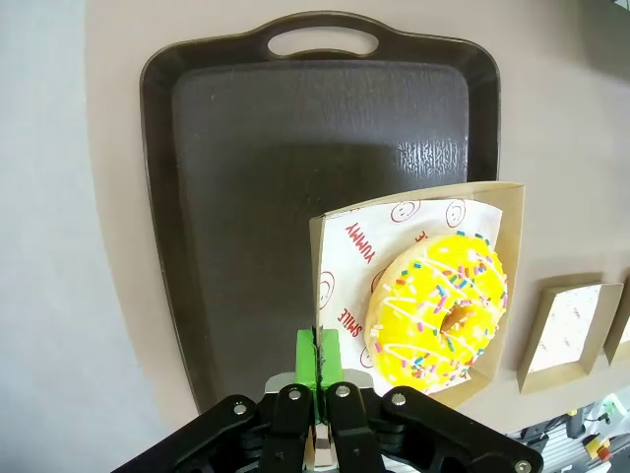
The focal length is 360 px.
Judging from the image, how far is the tray at (295, 149) from the yellow donut at (439, 311), in inches? 7.1in
Can you tell how far the yellow donut at (439, 311) is from the camera, in inches? 6.2in
How far away does the surface at (89, 62) sit from the point where this was shot, in inches? 9.8in
quick q: the surface at (374, 157) under 7in from the cam? Yes or no? no
What depth would a depth sensor at the camera report for the surface at (210, 251), in inches? 12.1in
